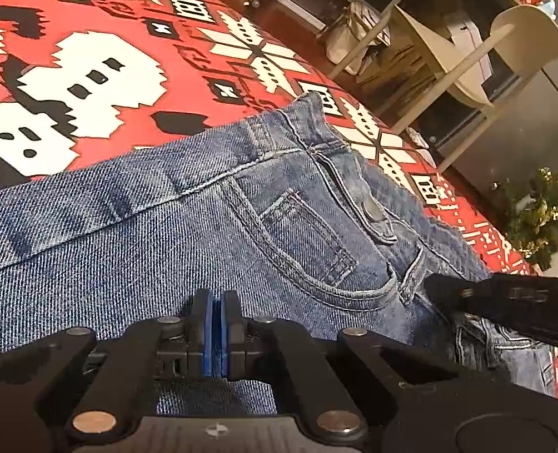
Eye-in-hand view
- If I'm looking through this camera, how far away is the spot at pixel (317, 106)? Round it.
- The depth is 29 cm.
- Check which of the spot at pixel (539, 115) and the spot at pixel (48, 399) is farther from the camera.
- The spot at pixel (539, 115) is further.
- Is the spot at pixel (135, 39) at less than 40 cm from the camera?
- yes
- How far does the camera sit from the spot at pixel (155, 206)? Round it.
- 17 cm.
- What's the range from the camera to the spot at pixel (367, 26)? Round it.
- It's about 151 cm away.
